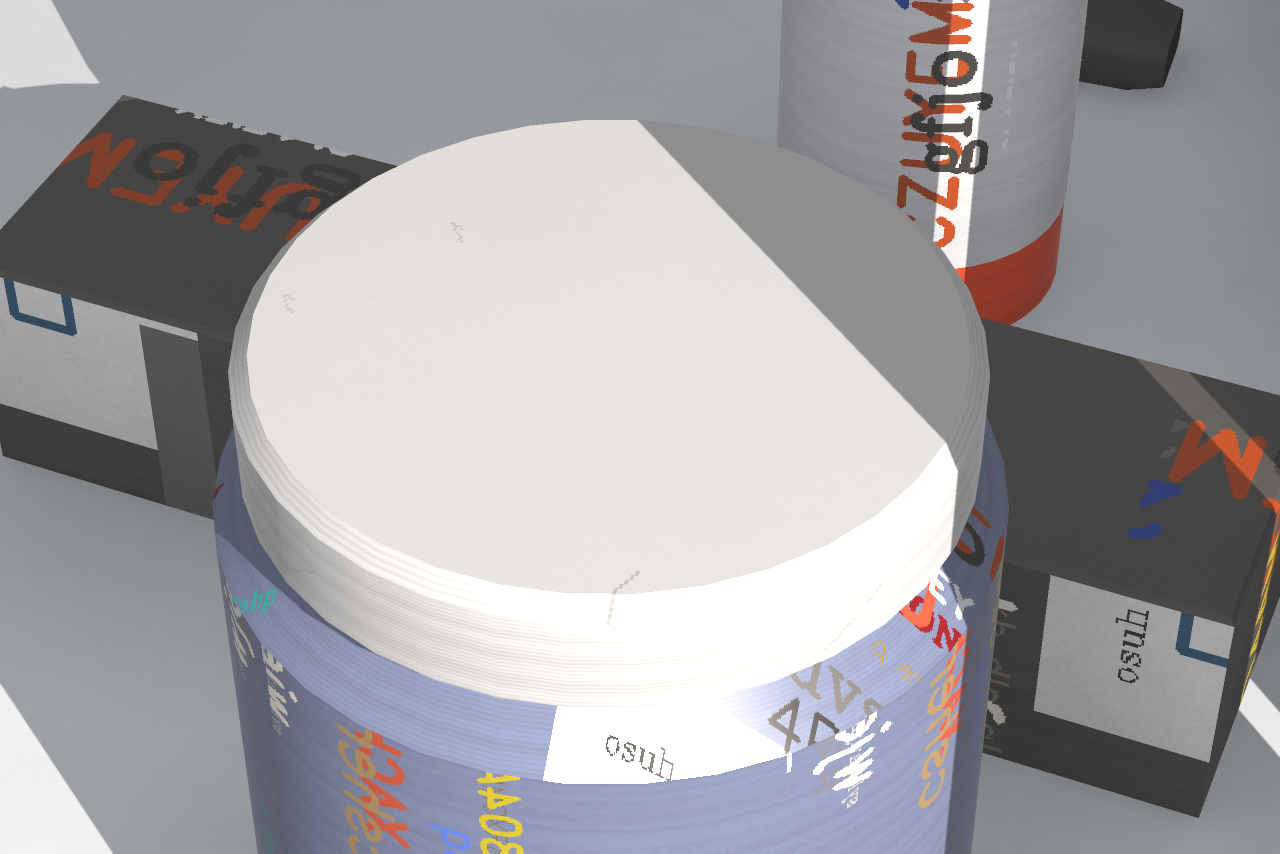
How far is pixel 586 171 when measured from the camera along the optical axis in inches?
12.60

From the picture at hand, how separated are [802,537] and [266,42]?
0.898 ft

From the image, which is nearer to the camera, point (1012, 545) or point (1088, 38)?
point (1012, 545)

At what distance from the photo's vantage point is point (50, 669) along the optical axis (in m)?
0.420

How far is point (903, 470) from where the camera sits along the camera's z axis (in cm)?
28.6

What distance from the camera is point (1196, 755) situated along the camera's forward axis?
1.284ft

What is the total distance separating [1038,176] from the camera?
1.495ft

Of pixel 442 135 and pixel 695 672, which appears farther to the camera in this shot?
pixel 442 135

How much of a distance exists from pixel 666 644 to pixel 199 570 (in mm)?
171

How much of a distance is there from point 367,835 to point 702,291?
6.4 cm

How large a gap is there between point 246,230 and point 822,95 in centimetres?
8.7

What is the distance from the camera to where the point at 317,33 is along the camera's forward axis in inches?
20.94

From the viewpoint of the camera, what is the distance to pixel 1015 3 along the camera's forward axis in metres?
0.429

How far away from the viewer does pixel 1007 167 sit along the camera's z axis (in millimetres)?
450

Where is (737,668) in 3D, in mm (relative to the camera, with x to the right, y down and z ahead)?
(9, 22, 281)

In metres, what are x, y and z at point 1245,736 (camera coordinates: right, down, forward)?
(0.082, 0.042, 0.410)

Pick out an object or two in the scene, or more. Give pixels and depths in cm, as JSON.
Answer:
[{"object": "jar", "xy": [611, 510], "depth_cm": 28.2}]

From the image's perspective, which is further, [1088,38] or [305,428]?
[1088,38]
